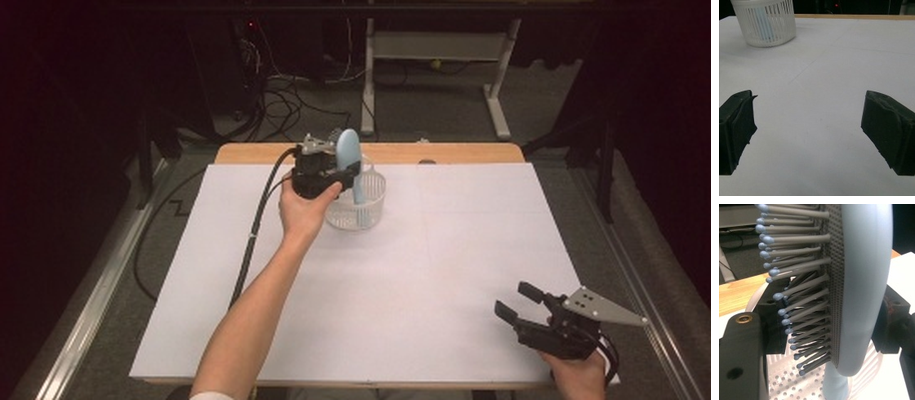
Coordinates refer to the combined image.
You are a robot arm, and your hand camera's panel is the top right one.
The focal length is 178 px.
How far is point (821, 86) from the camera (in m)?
0.241
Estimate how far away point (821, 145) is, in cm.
17.1
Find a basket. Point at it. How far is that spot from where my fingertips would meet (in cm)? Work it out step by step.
Where the fingertips would meet: at (807, 108), depth ≈ 11.2 cm
Basket: at (764, 22), depth ≈ 33.6 cm
Ahead = object depth - fingertip depth = 33.6 - 11.2 = 22.4 cm
Right of the fingertips ≈ -6.5 cm
Down from the fingertips ≈ -15.0 cm
Straight-line distance = sqrt(ahead^2 + right^2 + down^2) = sqrt(22.4^2 + (-6.5)^2 + (-15.0)^2) = 27.7 cm
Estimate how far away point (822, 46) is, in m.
0.331
